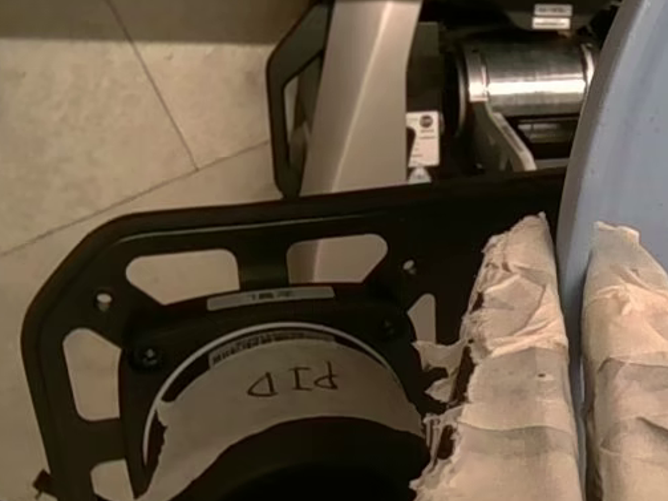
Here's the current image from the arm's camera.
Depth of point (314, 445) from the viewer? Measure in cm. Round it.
23
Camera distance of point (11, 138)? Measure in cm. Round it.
109
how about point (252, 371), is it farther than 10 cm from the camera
Yep.
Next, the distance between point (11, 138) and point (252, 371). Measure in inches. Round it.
36
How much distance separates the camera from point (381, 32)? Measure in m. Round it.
0.85
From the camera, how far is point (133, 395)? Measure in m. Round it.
0.29
